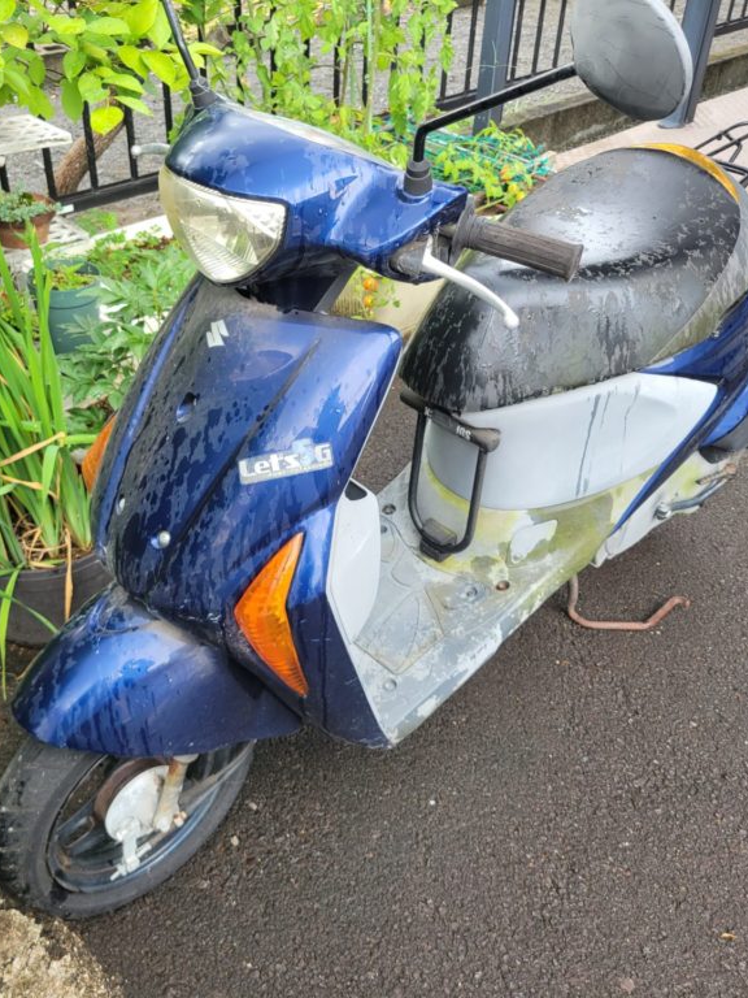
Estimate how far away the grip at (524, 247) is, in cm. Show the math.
Edge pixels: (454, 227), (579, 265)
Real span ≈ 11.8 cm
Span in pixels = √((579 - 454)² + (265 - 227)²) = 131 px
Focal length ≈ 1000 px
Depth = focal length · real span / span in pixels = 1000 · 11.8 / 131 = 90.1 cm
